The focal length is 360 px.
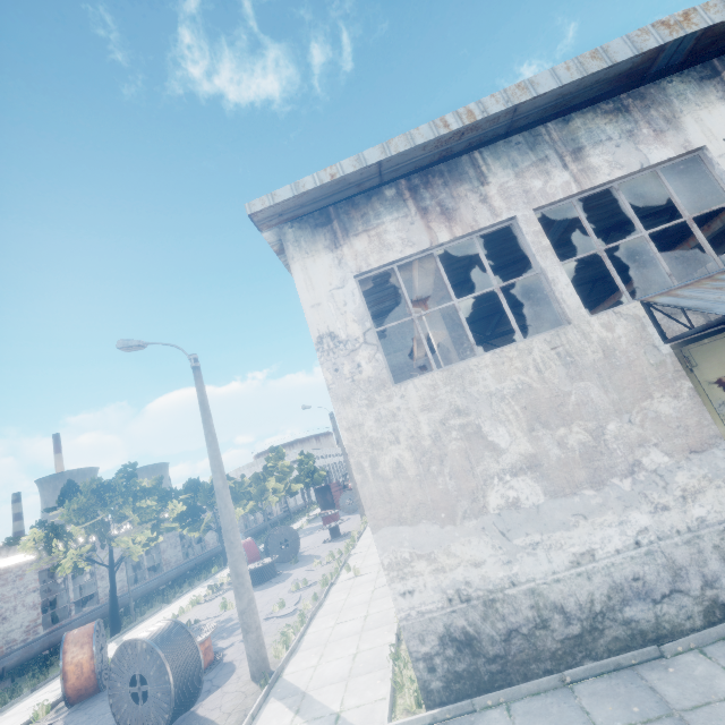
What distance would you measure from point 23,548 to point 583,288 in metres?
33.7

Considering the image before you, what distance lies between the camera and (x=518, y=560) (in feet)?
20.9

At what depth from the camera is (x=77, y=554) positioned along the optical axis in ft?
61.2

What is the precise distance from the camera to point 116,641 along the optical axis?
1720 centimetres

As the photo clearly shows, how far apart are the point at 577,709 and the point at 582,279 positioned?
2128cm

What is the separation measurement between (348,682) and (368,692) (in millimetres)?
767

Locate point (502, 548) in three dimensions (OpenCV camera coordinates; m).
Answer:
(2.49, 3.31, 6.45)

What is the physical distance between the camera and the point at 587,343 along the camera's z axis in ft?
23.0

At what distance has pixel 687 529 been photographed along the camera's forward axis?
6.13 metres

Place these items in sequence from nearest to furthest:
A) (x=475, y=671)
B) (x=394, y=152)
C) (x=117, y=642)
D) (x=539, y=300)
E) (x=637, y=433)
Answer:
(x=475, y=671), (x=637, y=433), (x=394, y=152), (x=117, y=642), (x=539, y=300)

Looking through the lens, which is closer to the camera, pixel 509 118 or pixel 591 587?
pixel 591 587

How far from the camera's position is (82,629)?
39.0 ft

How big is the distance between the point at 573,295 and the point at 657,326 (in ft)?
5.10

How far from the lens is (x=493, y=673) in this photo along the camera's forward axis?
606cm

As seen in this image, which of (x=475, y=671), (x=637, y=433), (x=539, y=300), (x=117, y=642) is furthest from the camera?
(x=539, y=300)

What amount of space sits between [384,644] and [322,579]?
6.84 m

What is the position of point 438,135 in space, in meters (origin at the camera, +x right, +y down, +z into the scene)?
(1.62, -4.81, 7.68)

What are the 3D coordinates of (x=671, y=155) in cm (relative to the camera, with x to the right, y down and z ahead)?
(650, -435, 763)

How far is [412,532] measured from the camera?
6.70 m

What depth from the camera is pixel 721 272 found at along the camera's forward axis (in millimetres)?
6848

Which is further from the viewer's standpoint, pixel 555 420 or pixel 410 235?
pixel 410 235

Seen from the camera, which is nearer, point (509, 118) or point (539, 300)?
point (509, 118)

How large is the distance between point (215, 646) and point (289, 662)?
15.2 feet
